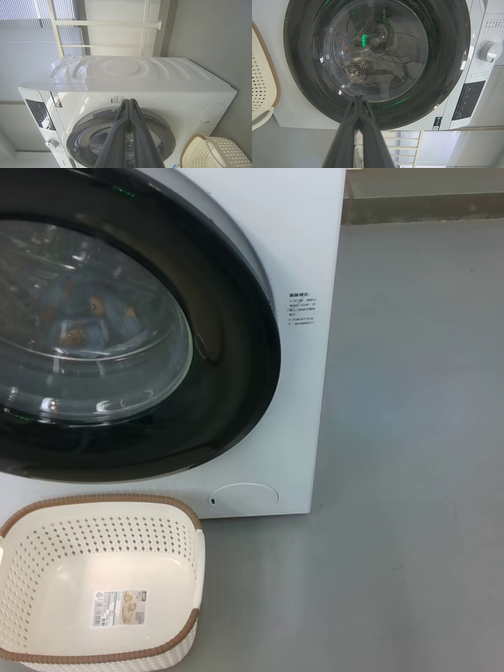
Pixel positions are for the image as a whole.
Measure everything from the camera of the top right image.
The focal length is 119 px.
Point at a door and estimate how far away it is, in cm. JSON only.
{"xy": [304, 66], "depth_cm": 33.7}
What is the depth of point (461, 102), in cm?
37.7
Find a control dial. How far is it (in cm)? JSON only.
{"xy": [490, 51], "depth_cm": 28.5}
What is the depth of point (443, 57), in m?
0.292
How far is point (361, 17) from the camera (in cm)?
31.7
